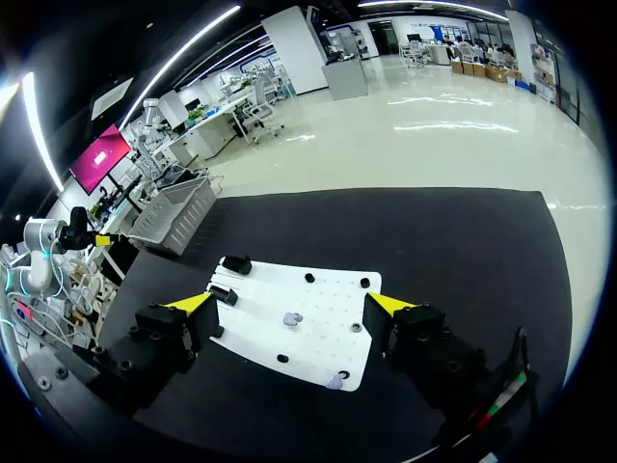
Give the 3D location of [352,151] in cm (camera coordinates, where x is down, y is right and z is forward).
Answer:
(-74.9, 56.6, 193.9)

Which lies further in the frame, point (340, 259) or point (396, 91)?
point (396, 91)

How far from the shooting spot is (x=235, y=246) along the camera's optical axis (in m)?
0.407

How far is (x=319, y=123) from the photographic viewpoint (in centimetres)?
277.9

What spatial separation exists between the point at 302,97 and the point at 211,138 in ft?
8.333

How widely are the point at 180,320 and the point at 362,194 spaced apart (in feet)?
1.192

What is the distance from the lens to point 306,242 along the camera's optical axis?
0.347 meters

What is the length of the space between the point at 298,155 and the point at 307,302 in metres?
2.237

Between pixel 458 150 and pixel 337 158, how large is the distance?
124.4cm

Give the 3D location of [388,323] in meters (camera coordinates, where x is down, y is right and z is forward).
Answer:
(0.049, 0.046, 0.085)

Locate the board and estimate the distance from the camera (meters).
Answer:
(327, 293), 0.265 meters

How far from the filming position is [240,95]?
376.8cm

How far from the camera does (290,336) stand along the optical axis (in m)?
0.241

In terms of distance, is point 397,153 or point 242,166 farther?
point 242,166

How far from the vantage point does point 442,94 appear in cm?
226.3

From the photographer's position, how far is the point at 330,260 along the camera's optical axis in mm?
304

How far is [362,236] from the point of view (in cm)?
31.0

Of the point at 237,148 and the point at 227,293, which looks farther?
the point at 237,148

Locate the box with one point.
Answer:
(176, 208)
